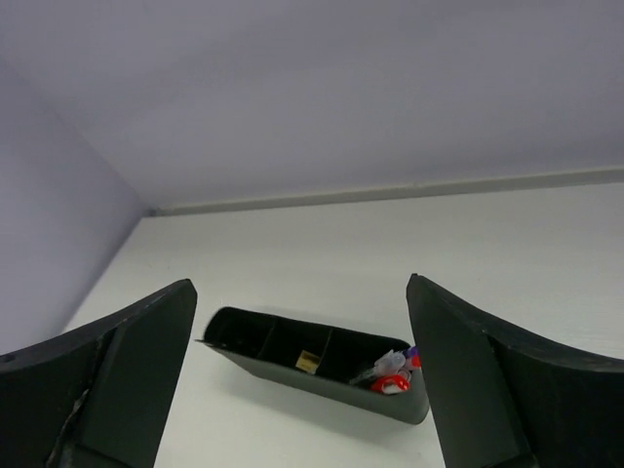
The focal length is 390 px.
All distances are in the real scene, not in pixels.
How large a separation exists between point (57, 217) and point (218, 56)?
1.538ft

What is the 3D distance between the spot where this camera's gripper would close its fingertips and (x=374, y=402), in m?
0.249

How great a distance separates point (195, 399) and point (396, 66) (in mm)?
501

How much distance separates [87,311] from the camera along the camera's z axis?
739mm

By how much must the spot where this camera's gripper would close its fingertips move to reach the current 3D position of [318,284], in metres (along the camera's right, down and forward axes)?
(0.012, 0.049, 0.410)

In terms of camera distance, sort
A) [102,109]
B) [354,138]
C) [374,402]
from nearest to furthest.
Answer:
[374,402] → [354,138] → [102,109]

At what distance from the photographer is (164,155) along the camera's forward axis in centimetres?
73.8

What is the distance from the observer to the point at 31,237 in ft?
2.288

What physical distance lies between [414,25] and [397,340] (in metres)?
0.346

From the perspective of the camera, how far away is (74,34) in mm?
571

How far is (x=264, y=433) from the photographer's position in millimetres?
439

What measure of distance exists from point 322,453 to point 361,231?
0.312 meters

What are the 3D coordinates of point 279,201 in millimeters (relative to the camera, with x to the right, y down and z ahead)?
(-66, -68, 743)

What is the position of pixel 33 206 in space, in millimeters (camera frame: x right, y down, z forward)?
(-516, -57, 701)

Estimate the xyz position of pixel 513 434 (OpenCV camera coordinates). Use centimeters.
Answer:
(3.8, 3.7, 7.2)

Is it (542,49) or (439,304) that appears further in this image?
(542,49)

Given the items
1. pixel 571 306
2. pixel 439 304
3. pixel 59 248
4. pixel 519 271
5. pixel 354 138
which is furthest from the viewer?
pixel 59 248

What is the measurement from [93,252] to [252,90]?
1.651 feet

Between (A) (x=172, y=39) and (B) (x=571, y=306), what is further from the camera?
(A) (x=172, y=39)

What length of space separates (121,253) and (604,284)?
0.842m

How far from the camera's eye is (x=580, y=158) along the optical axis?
1.651 ft

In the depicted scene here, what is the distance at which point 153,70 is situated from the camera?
1.912ft

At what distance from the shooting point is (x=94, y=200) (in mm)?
802

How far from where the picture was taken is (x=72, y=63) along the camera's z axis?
24.29 inches

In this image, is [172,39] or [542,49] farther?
[172,39]

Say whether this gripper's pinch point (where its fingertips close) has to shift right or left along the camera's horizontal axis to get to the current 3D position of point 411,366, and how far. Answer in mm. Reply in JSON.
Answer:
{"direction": "right", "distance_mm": 85}

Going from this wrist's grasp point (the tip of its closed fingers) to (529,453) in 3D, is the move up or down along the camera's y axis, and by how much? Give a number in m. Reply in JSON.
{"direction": "down", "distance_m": 0.020}
